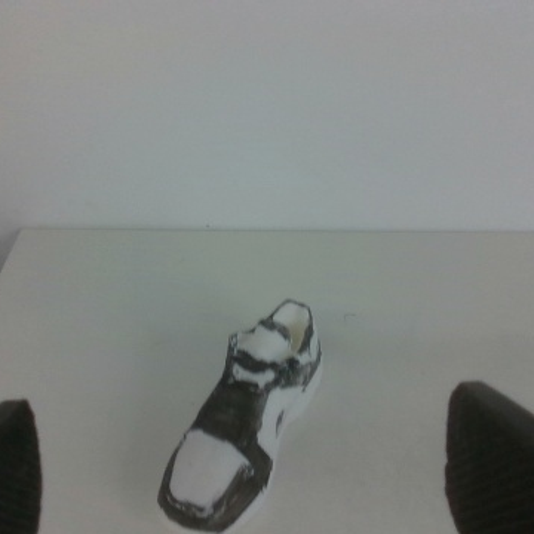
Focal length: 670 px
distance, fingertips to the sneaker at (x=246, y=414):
10.1 in
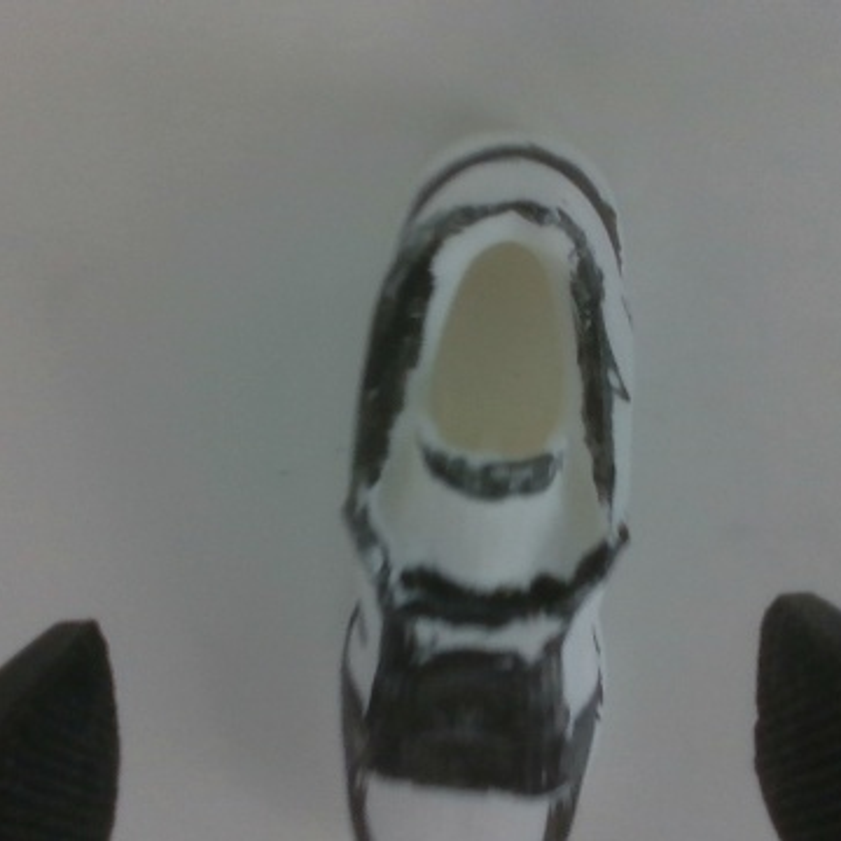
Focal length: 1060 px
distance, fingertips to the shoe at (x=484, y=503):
2.4 in
